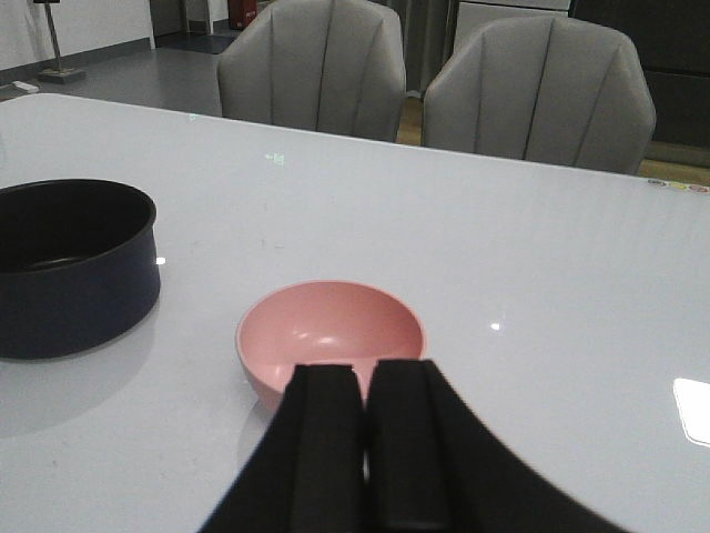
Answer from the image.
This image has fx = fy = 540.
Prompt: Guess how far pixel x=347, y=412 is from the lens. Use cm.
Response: 9.2 cm.

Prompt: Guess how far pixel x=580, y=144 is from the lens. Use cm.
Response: 120.2 cm.

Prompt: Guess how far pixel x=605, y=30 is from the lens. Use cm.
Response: 119.7 cm.

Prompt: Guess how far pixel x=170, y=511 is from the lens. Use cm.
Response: 33.0 cm.

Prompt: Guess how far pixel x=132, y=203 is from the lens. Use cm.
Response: 52.7 cm.

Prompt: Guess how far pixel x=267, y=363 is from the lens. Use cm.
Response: 40.9 cm.

